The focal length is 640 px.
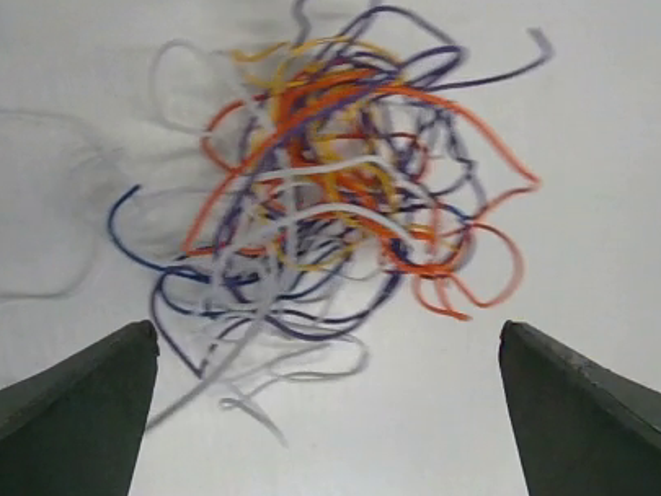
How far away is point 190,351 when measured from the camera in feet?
0.803

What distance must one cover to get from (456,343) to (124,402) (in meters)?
0.189

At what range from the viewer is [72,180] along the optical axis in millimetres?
220

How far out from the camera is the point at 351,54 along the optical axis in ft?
0.791

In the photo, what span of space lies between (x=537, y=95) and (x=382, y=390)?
0.477 ft

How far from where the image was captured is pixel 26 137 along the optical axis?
0.213m

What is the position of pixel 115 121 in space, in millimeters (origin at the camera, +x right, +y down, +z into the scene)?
(-74, -44, 222)

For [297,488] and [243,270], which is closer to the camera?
[243,270]

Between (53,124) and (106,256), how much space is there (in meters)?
0.048

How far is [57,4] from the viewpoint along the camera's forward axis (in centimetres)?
21.0

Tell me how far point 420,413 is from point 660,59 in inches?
7.88

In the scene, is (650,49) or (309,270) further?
(650,49)

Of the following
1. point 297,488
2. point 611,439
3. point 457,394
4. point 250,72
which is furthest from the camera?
point 457,394

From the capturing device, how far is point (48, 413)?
9.3cm

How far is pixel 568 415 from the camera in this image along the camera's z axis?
106 millimetres

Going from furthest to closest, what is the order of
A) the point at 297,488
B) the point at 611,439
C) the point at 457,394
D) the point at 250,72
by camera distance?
the point at 457,394, the point at 297,488, the point at 250,72, the point at 611,439

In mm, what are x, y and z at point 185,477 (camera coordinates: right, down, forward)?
(-58, 91, 253)

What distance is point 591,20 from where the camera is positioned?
28.3cm

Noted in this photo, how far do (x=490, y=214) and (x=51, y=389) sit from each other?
21.7 centimetres

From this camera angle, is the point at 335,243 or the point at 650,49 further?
the point at 650,49

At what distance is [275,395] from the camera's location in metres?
0.260

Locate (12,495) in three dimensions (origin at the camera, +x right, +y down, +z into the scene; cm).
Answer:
(-4.2, 3.3, 8.3)

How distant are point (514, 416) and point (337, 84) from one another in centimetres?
13.1
